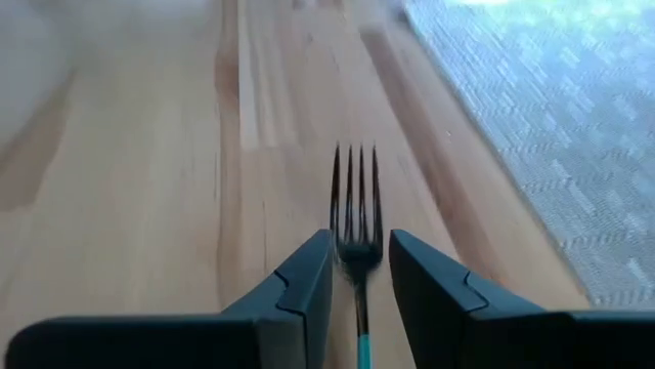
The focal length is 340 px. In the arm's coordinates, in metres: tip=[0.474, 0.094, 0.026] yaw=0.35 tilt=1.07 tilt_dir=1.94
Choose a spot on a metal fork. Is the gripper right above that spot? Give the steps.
Metal fork: at (358, 252)
Spot straight below the gripper: (362, 279)
Gap right in the picture ~ -0.001 m
Gap up in the picture ~ 0.012 m
Picture right, in the arm's axes = (cos(yaw), sin(yaw)) = (cos(0.35), sin(0.35)) = (0.939, 0.343)
Picture up, in the arm's axes = (-sin(yaw), cos(yaw)) = (-0.343, 0.939)
Move = gap right * picture right + gap up * picture up = -0.001 * (0.939, 0.343) + 0.012 * (-0.343, 0.939) = (-0.005, 0.011) m
Goal = tip + move = (0.474, 0.094) + (-0.005, 0.011) = (0.469, 0.105) m
Distance to move = sqrt((-0.005)**2 + 0.011**2) = 0.012 m
Lined up (within 0.02 m)? 0.012 < 0.02, so yes
